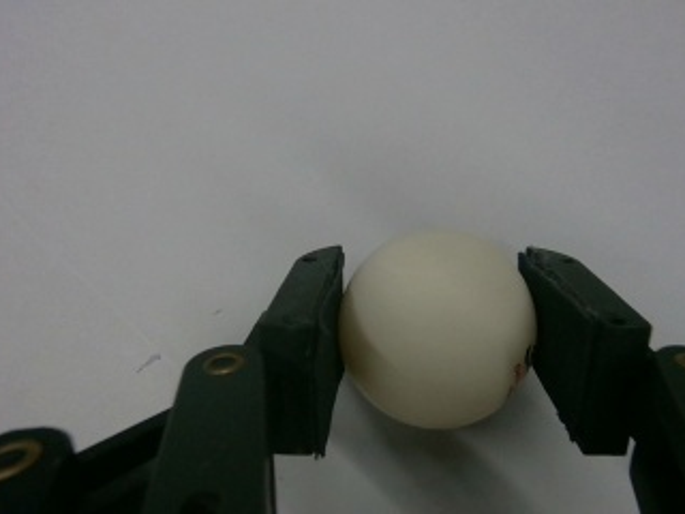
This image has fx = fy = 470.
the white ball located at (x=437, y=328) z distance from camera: 7.7 cm
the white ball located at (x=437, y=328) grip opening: 3.6 cm
